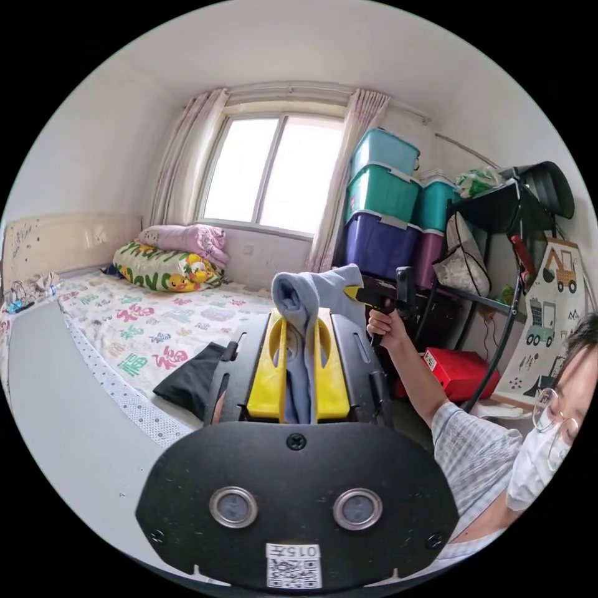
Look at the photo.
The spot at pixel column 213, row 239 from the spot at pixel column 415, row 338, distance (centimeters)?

199.7

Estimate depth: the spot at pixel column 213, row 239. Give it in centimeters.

158.8

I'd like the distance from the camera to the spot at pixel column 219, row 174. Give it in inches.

73.8

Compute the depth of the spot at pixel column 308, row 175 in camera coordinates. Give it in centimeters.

180.1

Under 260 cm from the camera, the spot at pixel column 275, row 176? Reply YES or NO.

YES.

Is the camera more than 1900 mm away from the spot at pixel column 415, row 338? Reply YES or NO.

NO.

